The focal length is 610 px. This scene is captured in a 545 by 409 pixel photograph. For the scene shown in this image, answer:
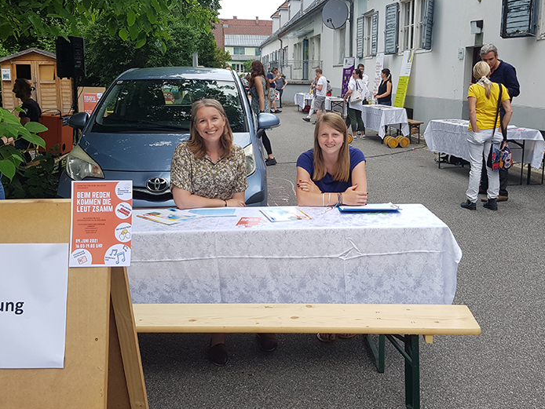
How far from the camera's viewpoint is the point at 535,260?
5935 mm

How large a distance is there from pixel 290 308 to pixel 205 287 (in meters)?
0.59

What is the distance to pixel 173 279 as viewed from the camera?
143 inches

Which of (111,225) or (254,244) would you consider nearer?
(111,225)

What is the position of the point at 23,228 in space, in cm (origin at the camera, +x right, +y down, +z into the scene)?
(-82, 8, 202)

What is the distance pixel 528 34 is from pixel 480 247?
672cm

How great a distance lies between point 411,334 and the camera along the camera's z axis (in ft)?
10.0

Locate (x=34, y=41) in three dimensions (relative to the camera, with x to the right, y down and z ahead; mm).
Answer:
(-11070, -7608, 28750)

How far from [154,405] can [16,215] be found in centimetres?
175

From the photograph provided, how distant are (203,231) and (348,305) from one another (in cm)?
93

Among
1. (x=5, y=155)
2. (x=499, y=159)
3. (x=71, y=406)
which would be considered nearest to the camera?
(x=71, y=406)

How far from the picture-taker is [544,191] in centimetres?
929

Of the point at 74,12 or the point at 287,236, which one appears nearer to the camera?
the point at 287,236

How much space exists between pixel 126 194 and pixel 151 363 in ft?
6.99

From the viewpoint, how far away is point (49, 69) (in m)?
23.2

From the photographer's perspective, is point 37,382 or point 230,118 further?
point 230,118

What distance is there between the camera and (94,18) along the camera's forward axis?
6402mm

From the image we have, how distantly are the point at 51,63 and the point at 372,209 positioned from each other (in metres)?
21.8

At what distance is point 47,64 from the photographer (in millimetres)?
23140

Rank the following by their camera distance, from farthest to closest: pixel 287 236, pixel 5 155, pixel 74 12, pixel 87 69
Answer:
pixel 87 69 > pixel 74 12 > pixel 287 236 > pixel 5 155

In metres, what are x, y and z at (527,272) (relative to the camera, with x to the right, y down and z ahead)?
(2.31, 0.62, 5.57)

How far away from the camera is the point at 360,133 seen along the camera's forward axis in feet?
59.4

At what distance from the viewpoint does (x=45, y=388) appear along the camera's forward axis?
78.2 inches
